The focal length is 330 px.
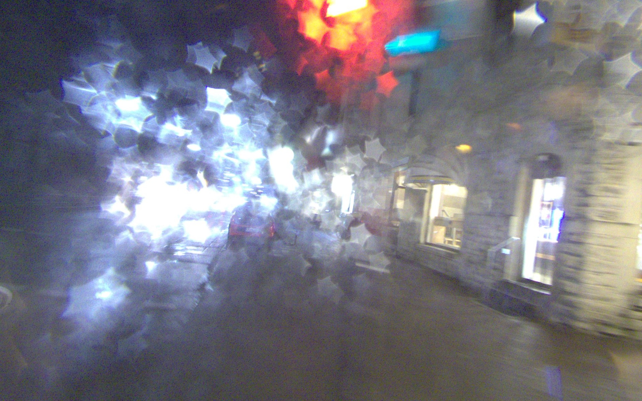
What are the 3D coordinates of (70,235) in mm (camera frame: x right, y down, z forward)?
(-6522, 637, 8552)

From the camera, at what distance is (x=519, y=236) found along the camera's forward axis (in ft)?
21.7

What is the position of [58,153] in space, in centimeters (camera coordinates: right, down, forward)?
(-3349, -682, 4177)

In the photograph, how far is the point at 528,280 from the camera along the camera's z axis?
654 cm

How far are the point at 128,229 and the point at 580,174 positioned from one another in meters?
12.2

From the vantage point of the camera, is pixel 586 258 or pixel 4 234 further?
pixel 4 234

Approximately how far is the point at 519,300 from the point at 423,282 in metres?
2.10

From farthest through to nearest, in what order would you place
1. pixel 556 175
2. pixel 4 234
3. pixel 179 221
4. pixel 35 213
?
pixel 179 221 → pixel 35 213 → pixel 4 234 → pixel 556 175

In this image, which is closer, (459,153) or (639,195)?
(639,195)

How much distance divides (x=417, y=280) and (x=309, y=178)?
595 centimetres

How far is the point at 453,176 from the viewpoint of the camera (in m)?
8.35

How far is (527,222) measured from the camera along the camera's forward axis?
6.61 metres

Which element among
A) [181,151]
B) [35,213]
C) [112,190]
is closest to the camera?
[35,213]

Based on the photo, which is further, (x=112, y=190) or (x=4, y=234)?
(x=112, y=190)

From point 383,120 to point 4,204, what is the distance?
55.0ft

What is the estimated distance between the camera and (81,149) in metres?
46.2

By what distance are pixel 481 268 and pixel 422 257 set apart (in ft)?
9.23

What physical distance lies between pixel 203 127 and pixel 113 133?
15743mm

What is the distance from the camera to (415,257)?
10641 mm

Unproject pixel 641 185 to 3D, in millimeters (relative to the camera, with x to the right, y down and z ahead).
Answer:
(4673, -337, 4835)

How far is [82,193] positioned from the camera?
31.8 m

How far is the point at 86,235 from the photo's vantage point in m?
8.83

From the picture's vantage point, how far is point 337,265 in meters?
8.52
